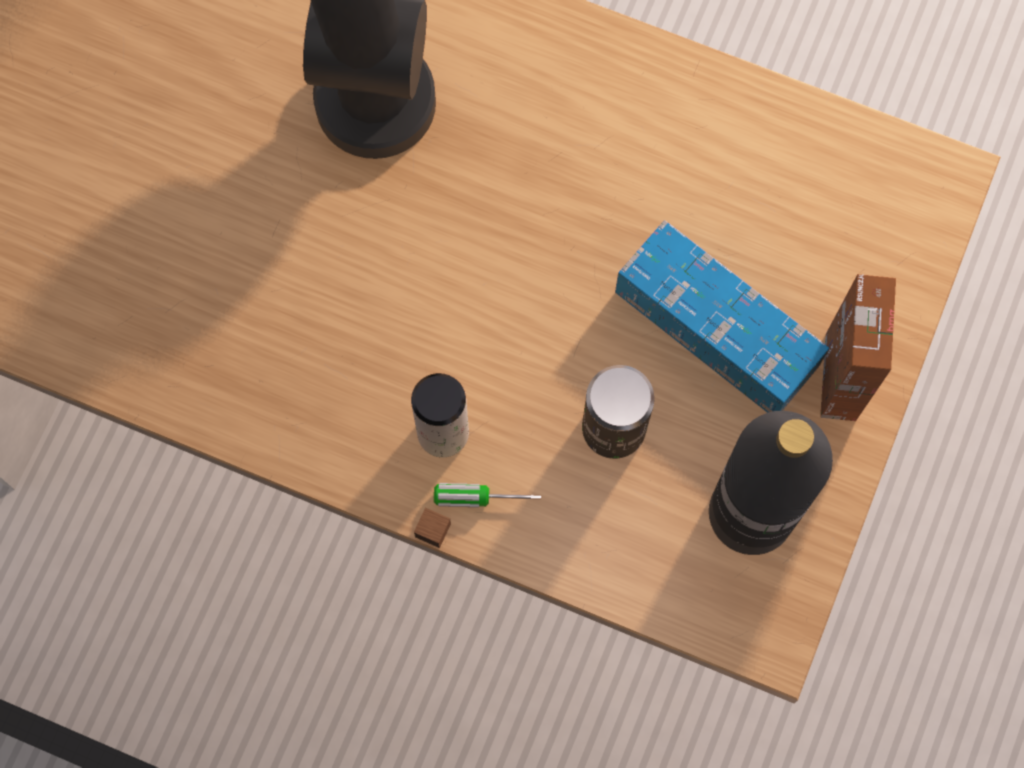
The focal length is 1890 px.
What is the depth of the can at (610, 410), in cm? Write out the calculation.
Real span ≈ 6.3 cm
Opposite edges: (585, 405), (649, 418)
Span in pixels = √((649 − 585)² + (418 − 405)²) = 65 px
Depth = focal length × real span / span in pixels = 1890 × 6.3 / 65 = 183.2 cm
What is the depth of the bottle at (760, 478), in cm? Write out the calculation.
Real span ≈ 8.4 cm
Opposite edges: (727, 462), (811, 504)
Span in pixels = √((811 − 727)² + (504 − 462)²) = 94 px
Depth = focal length × real span / span in pixels = 1890 × 8.4 / 94 = 168.9 cm
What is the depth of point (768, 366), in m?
1.90
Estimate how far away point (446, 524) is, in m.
1.89
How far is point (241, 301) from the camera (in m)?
1.98
